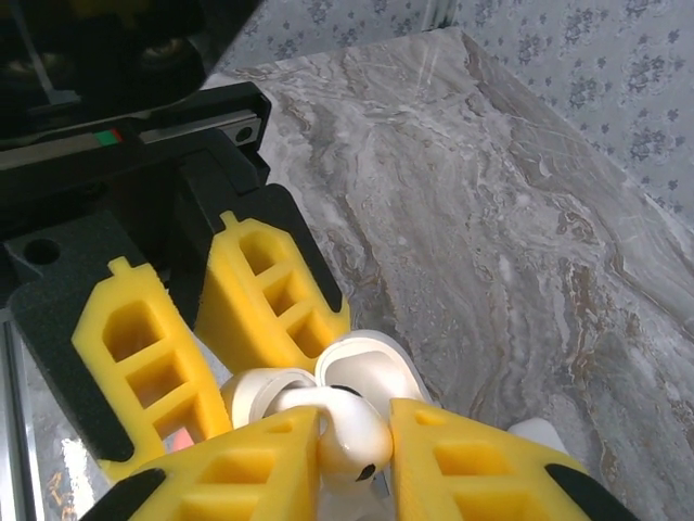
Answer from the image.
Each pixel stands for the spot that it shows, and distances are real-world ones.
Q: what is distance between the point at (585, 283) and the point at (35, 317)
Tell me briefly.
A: ~19.3 in
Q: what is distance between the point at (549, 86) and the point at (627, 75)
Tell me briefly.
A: ~4.7 in
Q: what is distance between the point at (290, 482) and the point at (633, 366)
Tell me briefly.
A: ~17.8 in
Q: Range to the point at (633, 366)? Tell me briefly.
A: The point at (633, 366) sits about 16.0 in away.
